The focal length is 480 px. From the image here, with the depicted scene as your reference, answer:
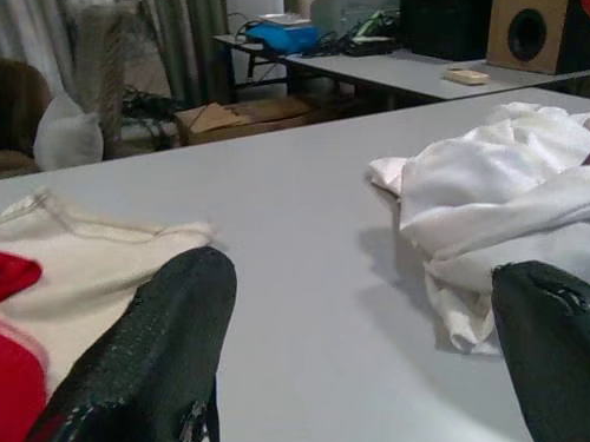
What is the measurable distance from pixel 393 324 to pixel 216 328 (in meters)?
0.256

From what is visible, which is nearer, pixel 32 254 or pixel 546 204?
pixel 546 204

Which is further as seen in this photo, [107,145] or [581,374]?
[107,145]

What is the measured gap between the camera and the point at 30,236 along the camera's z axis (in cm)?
46.7

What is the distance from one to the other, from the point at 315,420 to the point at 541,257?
0.157m

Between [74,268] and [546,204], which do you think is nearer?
[546,204]

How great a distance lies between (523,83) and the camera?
977 millimetres

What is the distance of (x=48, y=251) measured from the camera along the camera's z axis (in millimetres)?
442

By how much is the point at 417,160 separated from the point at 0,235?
38.2cm

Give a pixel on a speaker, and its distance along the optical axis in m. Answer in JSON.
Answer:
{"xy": [528, 27], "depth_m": 1.068}

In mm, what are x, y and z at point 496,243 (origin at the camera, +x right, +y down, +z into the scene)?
(122, 14, 286)

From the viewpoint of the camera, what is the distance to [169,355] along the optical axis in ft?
0.222

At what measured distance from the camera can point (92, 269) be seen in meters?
0.406

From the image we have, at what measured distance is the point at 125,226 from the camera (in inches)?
19.14

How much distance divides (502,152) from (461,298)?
11.5 centimetres

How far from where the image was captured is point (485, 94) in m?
0.915

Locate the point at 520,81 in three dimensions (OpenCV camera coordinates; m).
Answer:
(0.471, -0.290, 0.990)

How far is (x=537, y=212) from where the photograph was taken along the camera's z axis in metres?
0.272
